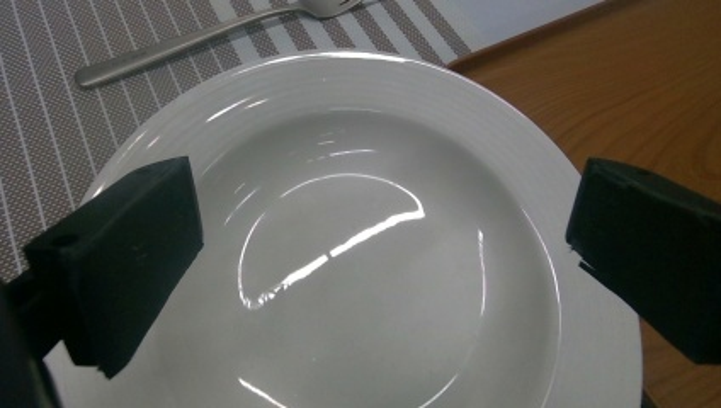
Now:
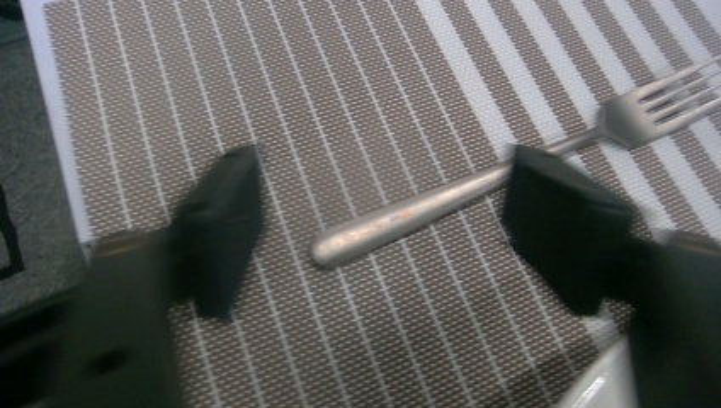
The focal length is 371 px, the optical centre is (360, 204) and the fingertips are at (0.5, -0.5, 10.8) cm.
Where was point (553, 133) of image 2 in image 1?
[262, 4]
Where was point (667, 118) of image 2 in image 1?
[350, 2]
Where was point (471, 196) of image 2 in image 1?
[199, 44]
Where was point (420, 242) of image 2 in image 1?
[160, 75]
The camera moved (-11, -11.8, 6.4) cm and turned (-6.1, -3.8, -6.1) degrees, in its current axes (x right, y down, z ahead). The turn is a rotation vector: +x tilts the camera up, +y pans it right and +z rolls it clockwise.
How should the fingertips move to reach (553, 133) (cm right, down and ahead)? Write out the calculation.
In image 1: (262, 4)
Lens distortion: small
Corrected for the turn = (262, 4) rotated by (6.1, 3.8, 6.1) degrees = (307, -56)
Shift in x = 307 - 553 = -246 px
Pixels from centre = 307 - 360 = -53 px
Depth = (focal length * move right - pixels from centre * move ahead) / shift = (371 * (-11) - (-53) * 6.4) / (-246) = (-4081 - (-339.2)) / (-246) = -3741.8 / (-246) = 15.2 cm
Right of the camera = (x - centre x) * depth / focal length = (553 - 360) * 15.2 / 371 = 7.9 cm
Down from the camera = (y - centre y) * depth / focal length = (133 - 204) * 15.2 / 371 = -2.9 cm
Offset = (right, down, depth) - fingertips = (7.9, -2.9, 15.2) - (0.5, -0.5, 10.8) = (7.4, -2.4, 4.4) cm
Between the fingers? no
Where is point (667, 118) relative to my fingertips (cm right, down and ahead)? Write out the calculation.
In image 1: (350, 2)
Lens distortion: small
Corrected for the turn = (350, 2) rotated by (6.1, 3.8, 6.1) degrees = (400, -52)
Shift in x = 400 - 667 = -267 px
Pixels from centre = 400 - 360 = 40 px
Depth = (focal length * move right - pixels from centre * move ahead) / shift = (371 * (-11) - 40 * 6.4) / (-267) = (-4081 - 256) / (-267) = -4337 / (-267) = 16.2 cm
Right of the camera ≈ 13.6 cm
Down from the camera ≈ -3.8 cm
Offset = (right, down, depth) - fingertips = (13.6, -3.8, 16.2) - (0.5, -0.5, 10.8) = (13.1, -3.3, 5.4) cm
Between the fingers? no
